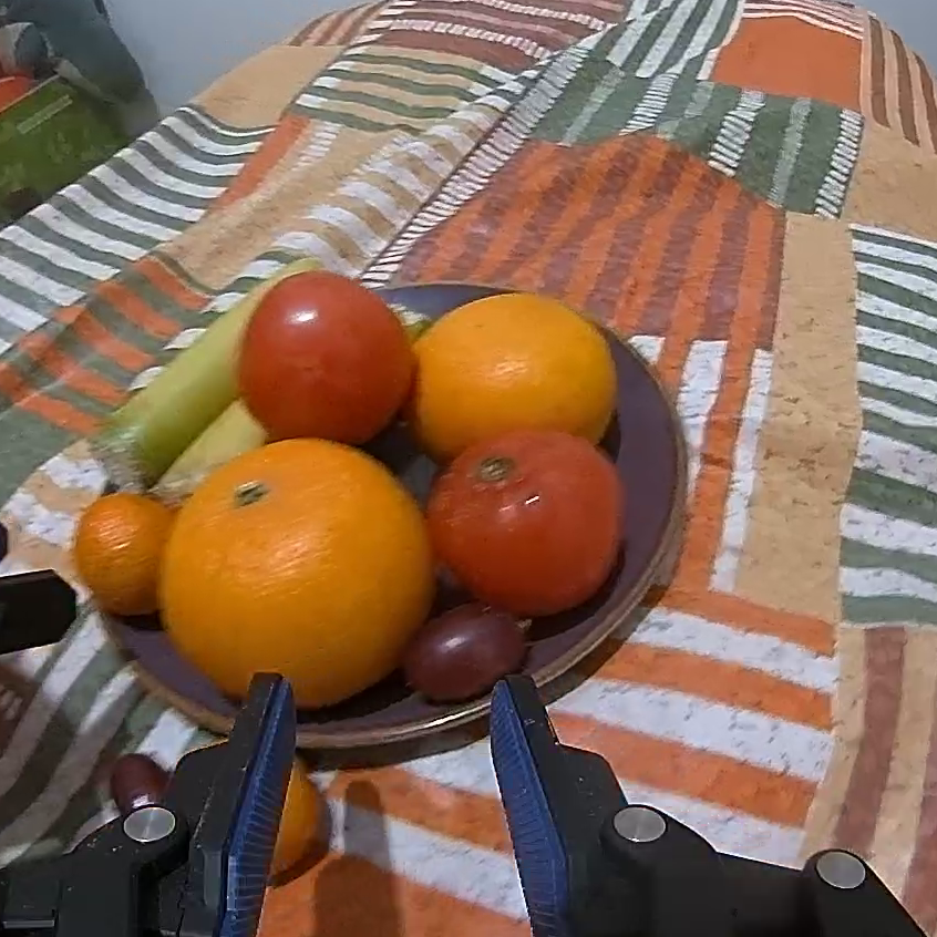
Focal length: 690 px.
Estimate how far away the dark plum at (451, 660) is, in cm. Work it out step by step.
True size ≈ 2.9 cm
Opposite edges: (409, 687), (517, 619)
Apparent size = √((517 - 409)² + (687 - 619)²) = 128 px
Depth = focal length · true size / apparent size = 690 · 2.9 / 128 = 15.6 cm
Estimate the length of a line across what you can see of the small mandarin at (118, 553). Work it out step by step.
True size ≈ 3.6 cm
Opposite edges: (107, 614), (131, 493)
Apparent size = √((131 - 107)² + (614 - 493)²) = 123 px
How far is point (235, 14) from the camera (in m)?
1.171
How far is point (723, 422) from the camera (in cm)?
20.0
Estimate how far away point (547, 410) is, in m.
0.177
